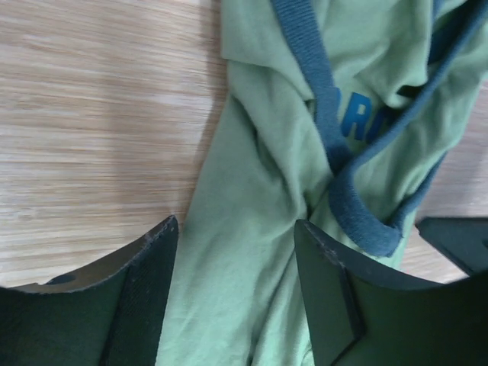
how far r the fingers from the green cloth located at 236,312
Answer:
About 0.072 meters.
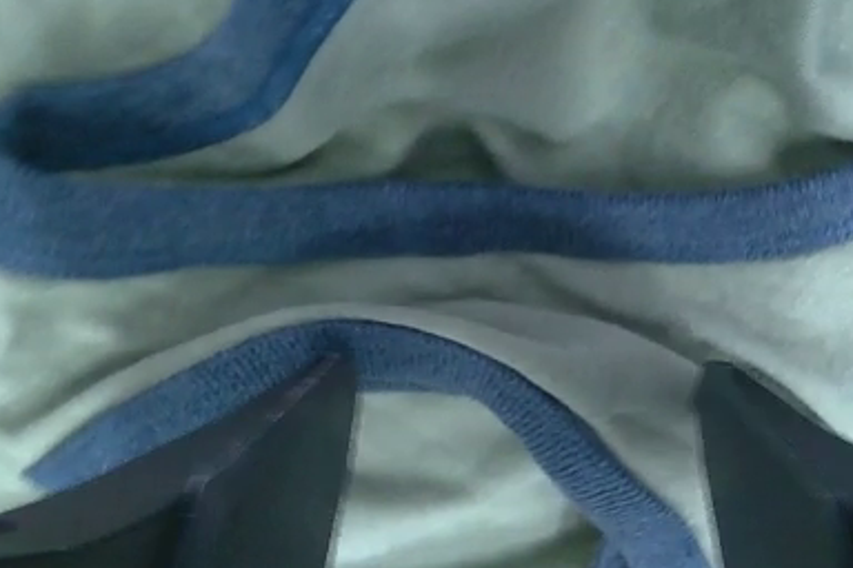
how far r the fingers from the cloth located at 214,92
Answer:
About 0.068 meters.
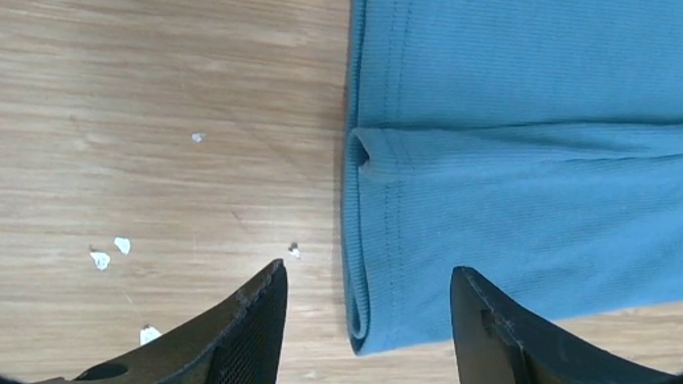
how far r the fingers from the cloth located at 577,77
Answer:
About 0.132 meters.
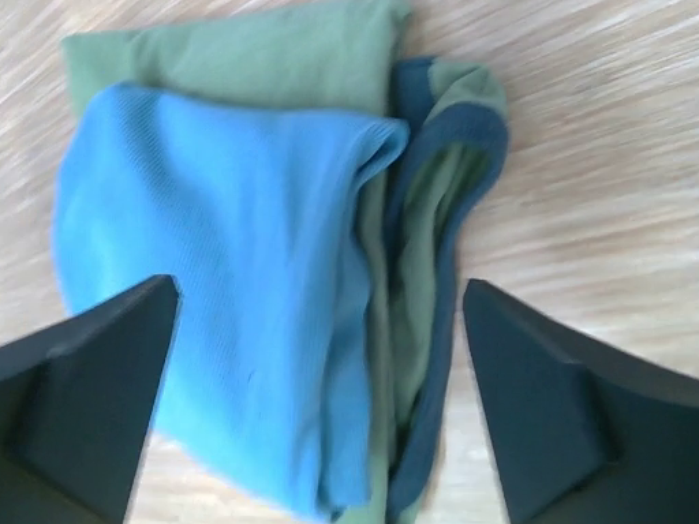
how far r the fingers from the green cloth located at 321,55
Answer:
About 0.108 meters.
